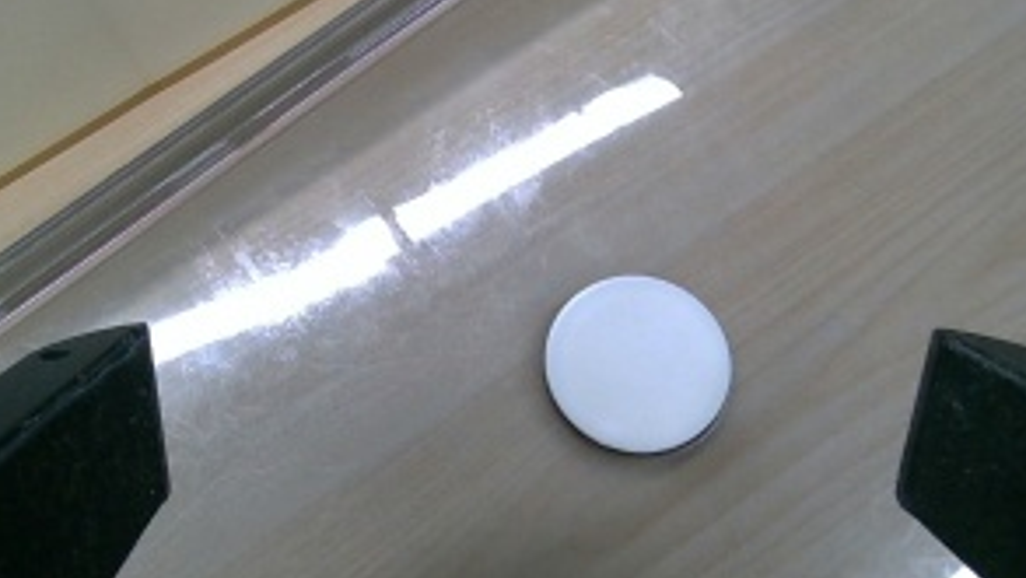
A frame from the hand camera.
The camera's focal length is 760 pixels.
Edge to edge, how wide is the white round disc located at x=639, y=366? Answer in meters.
0.036 meters
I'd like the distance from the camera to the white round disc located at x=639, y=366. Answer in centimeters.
14.6 centimeters
